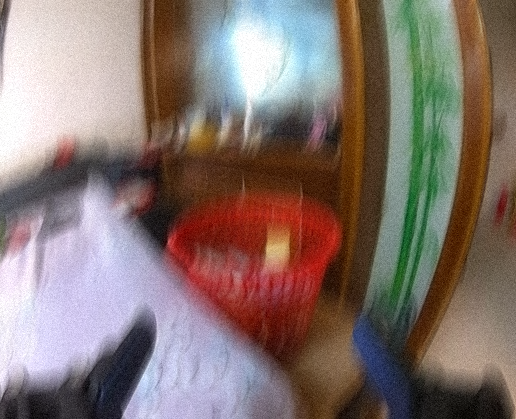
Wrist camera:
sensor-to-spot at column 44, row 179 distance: 120.1 cm
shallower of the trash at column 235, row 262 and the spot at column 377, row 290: The trash at column 235, row 262
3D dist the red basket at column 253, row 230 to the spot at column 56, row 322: 31.6 cm
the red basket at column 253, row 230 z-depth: 41.1 cm
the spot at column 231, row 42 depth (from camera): 87.9 cm
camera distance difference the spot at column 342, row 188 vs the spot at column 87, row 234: 11.6 cm
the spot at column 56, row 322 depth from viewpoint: 20.3 cm
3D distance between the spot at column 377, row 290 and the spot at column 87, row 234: 76.6 cm
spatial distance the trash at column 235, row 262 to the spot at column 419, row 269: 50.2 cm
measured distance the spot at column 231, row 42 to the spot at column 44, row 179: 135.0 cm
